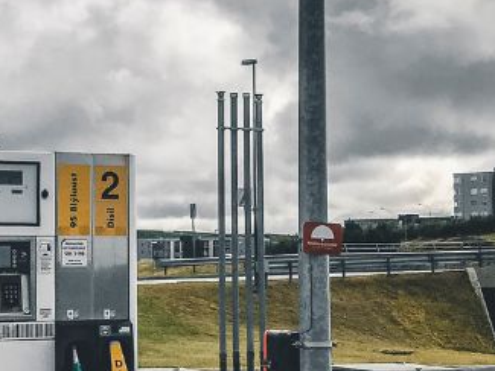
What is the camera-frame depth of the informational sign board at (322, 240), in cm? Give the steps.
Edge pixels: (301, 238), (344, 238)
Actual size across the line of sight ≈ 26.8 cm
Apparent size = 344 − 301 = 43 px
Focal length ≈ 1270 px
Distance from the camera = focal length × actual size ÷ apparent size = 1270 × 26.8 ÷ 43 = 791.5 cm
